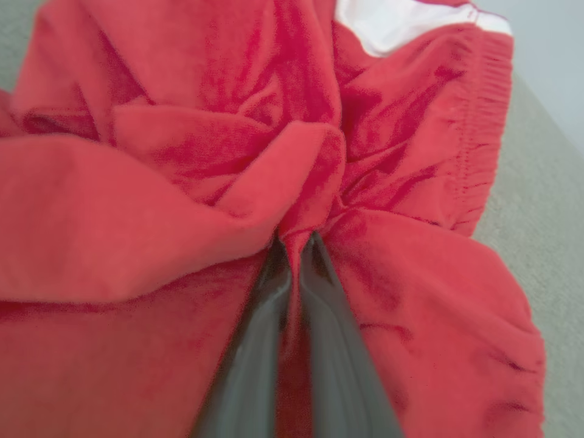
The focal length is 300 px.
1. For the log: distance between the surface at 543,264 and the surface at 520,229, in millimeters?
25
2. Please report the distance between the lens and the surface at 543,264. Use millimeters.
157
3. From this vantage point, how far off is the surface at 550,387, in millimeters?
139
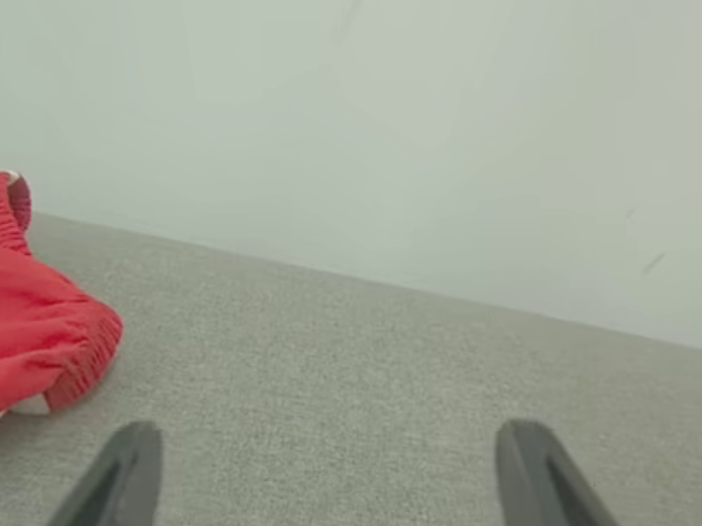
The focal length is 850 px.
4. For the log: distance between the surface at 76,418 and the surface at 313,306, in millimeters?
158
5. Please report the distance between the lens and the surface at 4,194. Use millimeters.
355
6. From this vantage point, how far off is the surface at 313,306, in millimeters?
418
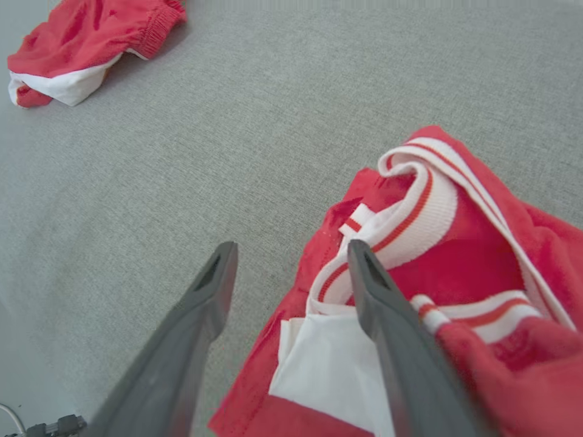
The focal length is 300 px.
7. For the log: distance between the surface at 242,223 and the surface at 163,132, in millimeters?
115
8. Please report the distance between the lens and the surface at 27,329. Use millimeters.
211
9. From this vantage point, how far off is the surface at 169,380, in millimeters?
61
